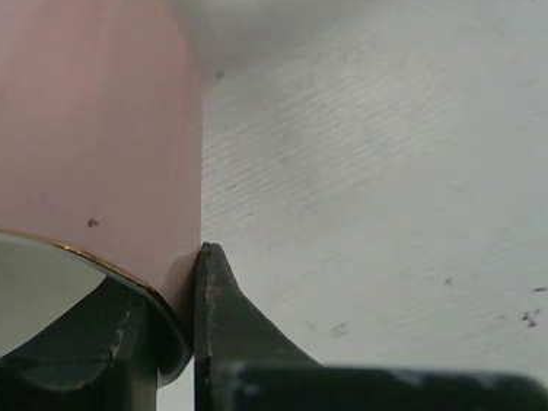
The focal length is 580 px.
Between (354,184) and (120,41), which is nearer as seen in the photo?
(120,41)

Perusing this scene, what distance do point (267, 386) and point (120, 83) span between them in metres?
0.116

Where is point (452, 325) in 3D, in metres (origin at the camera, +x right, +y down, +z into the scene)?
(0.079, 0.054, 0.270)

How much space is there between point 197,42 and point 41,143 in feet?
0.364

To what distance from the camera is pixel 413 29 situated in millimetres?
210

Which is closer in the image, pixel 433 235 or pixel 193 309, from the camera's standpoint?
pixel 193 309

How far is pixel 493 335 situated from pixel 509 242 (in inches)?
1.91

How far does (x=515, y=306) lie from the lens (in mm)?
266

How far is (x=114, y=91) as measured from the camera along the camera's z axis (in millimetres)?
133

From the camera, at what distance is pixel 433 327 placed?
27.0 cm

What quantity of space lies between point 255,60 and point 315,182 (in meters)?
0.055

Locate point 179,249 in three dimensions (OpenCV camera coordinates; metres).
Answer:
(-0.020, 0.009, 0.121)

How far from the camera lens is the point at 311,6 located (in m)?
0.205

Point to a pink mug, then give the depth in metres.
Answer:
[42,123], 0.114 metres

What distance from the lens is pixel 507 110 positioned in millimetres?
225

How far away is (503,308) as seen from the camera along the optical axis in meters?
0.266

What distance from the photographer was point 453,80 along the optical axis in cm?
21.9

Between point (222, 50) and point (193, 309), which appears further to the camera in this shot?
point (222, 50)
